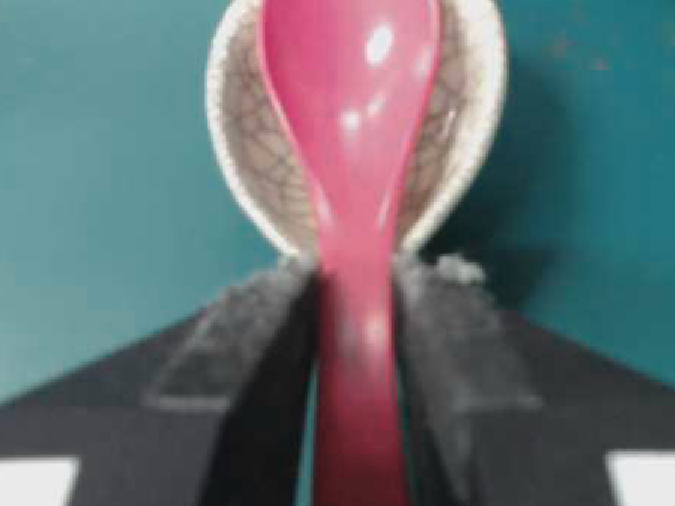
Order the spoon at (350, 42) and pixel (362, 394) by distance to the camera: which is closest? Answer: Pixel (362, 394).
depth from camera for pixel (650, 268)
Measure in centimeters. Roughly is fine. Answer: 19 cm.
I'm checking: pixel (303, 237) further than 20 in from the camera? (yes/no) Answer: No.
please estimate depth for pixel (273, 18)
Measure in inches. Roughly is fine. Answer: 8 in.
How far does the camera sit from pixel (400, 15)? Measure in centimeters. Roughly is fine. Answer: 19 cm.
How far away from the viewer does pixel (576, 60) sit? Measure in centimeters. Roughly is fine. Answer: 23 cm.
